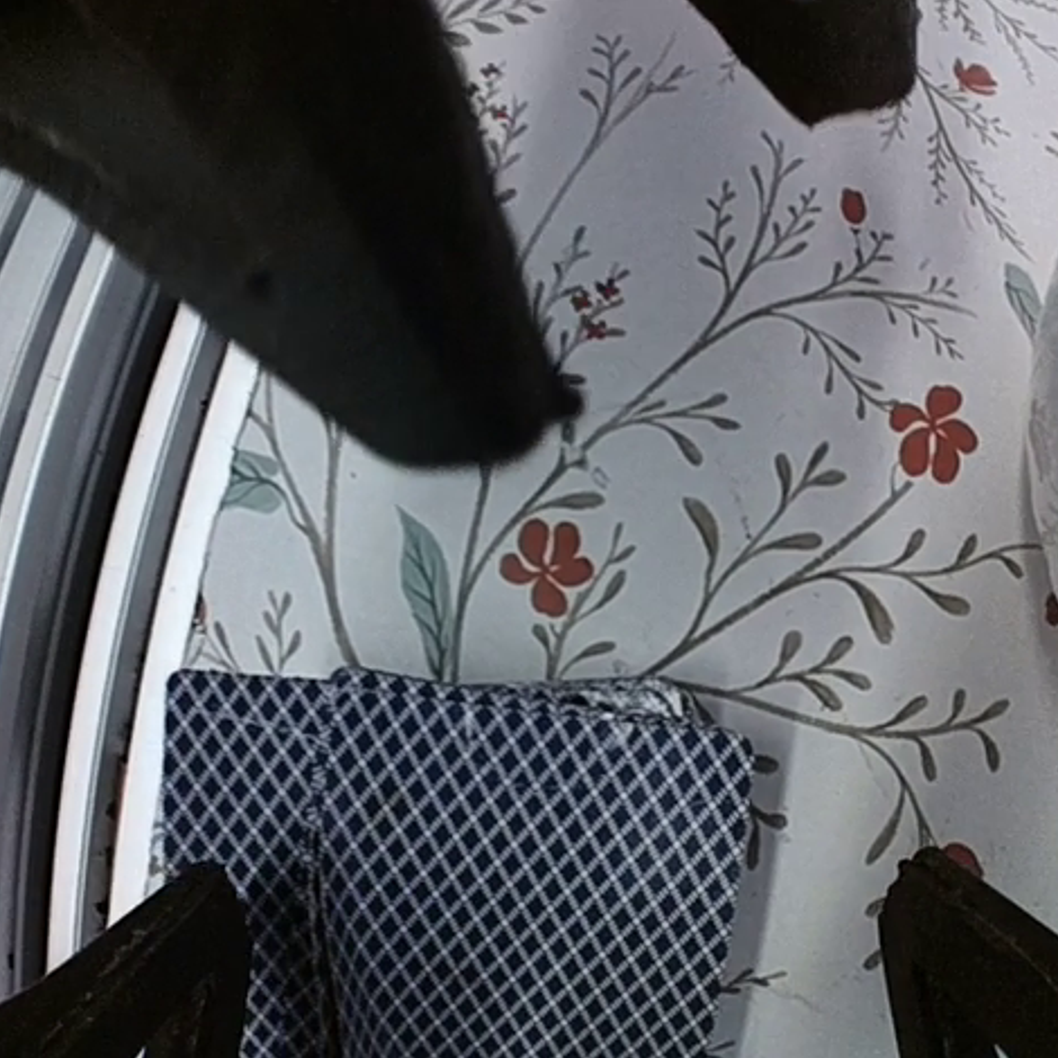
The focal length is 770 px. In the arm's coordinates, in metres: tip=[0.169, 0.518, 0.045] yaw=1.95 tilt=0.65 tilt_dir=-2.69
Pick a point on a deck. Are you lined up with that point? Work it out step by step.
Deck: pixel (507, 861)
Going straight down, the gripper lands at: (568, 897)
Gap right in the image ≈ -0.009 m
Gap up in the image ≈ 0.006 m
Image right, in the arm's axes = (cos(yaw), sin(yaw)) = (cos(1.95), sin(1.95)) = (-0.370, 0.929)
Image up, in the arm's axes = (-sin(yaw), cos(yaw)) = (-0.929, -0.370)
Move = gap right × image right + gap up × image up = -0.009 × (-0.370, 0.929) + 0.006 × (-0.929, -0.370) = (-0.002, -0.011) m
New position = tip + move = (0.169, 0.518) + (-0.002, -0.011) = (0.167, 0.507) m
Length of the move = √((-0.002)² + (-0.011)²) = 0.011 m
Lined up (within 0.02 m)? 0.011 < 0.02, so yes
